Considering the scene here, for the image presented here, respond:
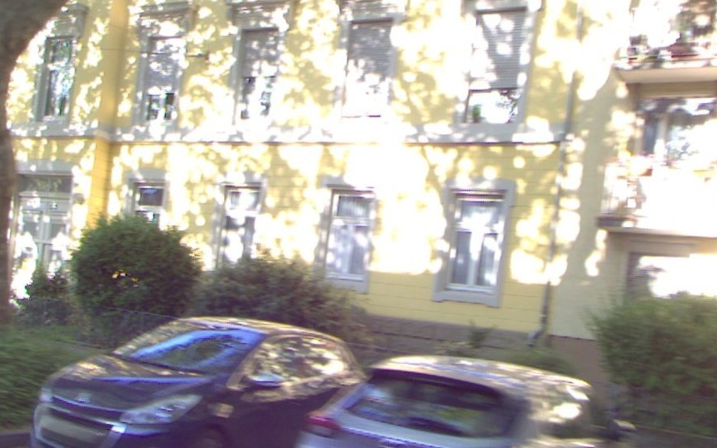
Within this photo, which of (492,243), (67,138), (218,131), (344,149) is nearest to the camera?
(492,243)

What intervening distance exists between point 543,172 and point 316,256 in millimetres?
5527

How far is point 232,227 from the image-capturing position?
68.7 ft

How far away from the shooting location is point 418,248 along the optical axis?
18.2 metres

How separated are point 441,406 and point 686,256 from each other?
12163 millimetres

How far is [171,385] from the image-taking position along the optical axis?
669 cm

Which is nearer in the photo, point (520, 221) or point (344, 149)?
point (520, 221)

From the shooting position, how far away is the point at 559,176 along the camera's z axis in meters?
16.9

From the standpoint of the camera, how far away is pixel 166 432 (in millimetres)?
6319

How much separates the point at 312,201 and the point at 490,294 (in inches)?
192

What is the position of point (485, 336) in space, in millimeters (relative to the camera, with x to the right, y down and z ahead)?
(2614, 2240, 16972)

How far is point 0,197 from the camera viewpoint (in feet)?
30.0

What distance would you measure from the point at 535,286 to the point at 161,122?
36.8 ft

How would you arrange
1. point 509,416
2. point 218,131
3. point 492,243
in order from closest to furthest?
point 509,416 → point 492,243 → point 218,131

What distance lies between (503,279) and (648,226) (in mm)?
3150

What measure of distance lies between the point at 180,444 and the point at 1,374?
2939mm

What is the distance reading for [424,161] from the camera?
60.7 ft

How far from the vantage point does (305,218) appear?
64.7 ft

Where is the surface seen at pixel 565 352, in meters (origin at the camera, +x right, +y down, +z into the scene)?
(4.09, 2.46, 16.35)

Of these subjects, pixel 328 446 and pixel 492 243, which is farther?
pixel 492 243

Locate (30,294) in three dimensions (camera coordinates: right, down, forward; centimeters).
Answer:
(-804, 163, 1974)

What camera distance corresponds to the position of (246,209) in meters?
24.0

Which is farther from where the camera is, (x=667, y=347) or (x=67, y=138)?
(x=67, y=138)
